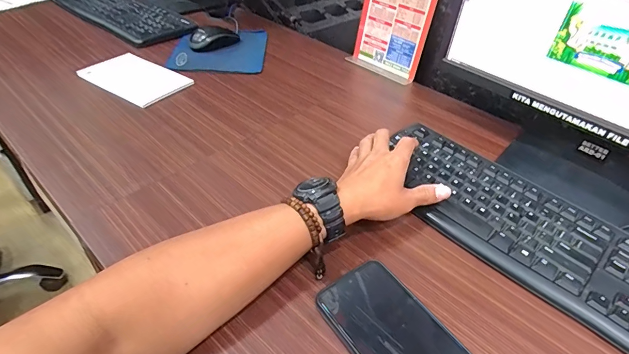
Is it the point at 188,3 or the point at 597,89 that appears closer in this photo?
the point at 597,89

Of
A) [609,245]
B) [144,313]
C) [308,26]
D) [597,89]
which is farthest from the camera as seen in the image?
[308,26]

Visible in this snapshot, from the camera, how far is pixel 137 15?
87.9 cm

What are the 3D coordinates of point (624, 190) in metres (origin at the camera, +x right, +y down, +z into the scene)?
(0.420, 0.018, 0.483)

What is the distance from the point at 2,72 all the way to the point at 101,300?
29.36 inches

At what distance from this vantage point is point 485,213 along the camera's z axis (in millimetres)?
424

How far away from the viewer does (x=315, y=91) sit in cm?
65.4

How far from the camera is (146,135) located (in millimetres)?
525

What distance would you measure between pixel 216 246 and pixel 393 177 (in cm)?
19.7

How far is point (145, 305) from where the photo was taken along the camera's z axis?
11.07 inches

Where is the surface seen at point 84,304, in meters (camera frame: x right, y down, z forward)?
(-0.164, 0.091, 0.270)

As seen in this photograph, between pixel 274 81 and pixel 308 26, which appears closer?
pixel 274 81

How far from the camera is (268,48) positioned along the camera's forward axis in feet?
2.582

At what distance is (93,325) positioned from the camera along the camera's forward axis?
0.266 m

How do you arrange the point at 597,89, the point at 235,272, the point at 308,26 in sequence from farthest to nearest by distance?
the point at 308,26, the point at 597,89, the point at 235,272

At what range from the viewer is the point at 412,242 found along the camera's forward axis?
0.412 m

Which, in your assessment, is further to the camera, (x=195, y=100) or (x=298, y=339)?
(x=195, y=100)

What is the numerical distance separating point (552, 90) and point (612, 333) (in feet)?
0.997

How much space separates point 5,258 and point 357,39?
1.371m

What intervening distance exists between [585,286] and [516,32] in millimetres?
332

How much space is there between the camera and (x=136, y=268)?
0.292 metres

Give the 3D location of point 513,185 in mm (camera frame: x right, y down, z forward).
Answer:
(255, 11, 462)

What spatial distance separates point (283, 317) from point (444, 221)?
8.28 inches
